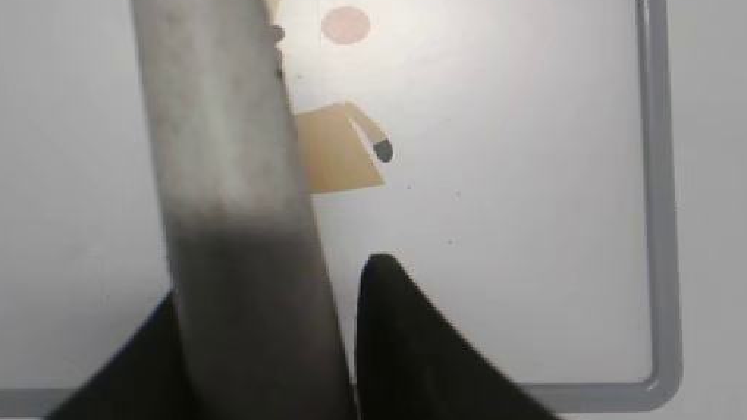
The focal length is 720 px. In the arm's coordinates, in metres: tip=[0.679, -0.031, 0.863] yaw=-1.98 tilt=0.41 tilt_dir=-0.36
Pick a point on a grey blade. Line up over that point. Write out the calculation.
Grey blade: pixel (223, 160)
Spot straight below the gripper: (293, 313)
Error right in the picture ~ -0.008 m
Error up in the picture ~ 0.026 m
Picture right, in the arm's axes = (cos(yaw), sin(yaw)) = (cos(-1.98), sin(-1.98)) = (-0.398, -0.917)
Picture up, in the arm's axes = (-sin(yaw), cos(yaw)) = (0.917, -0.398)
Move = error right * picture right + error up * picture up = -0.008 * (-0.398, -0.917) + 0.026 * (0.917, -0.398) = (0.027, -0.003) m
Target = tip + move = (0.679, -0.031) + (0.027, -0.003) = (0.706, -0.034) m
Length of the move = sqrt(0.027**2 + (-0.003)**2) = 0.027 m
Lined up before moving (within 0.02 m)? 0.027 >= 0.02, so no
